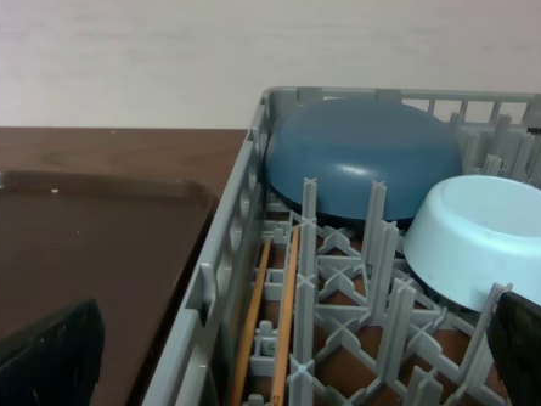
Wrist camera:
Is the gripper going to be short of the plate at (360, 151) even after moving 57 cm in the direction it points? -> no
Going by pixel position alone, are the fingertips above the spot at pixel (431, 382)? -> Yes.
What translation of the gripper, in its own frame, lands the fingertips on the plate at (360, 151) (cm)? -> It's 5.8 cm to the right, 4.0 cm down and 24.1 cm forward in the gripper's frame.
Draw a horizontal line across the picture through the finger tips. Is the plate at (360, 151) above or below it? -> The plate at (360, 151) appears above the finger tips in the picture.
